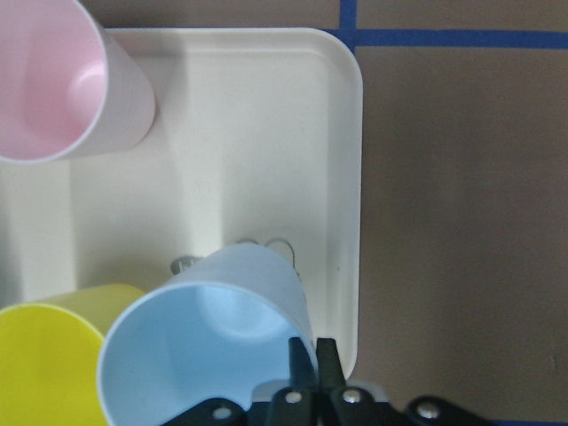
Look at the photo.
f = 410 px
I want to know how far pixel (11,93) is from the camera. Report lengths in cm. Approximately 20.6 centimetres
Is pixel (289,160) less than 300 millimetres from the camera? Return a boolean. True
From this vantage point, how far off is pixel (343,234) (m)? Approximately 0.254 metres
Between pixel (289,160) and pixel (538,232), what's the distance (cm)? Approximately 15.9 centimetres
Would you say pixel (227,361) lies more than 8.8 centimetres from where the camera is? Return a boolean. True
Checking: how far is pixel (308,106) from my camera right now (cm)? Approximately 24.9 centimetres
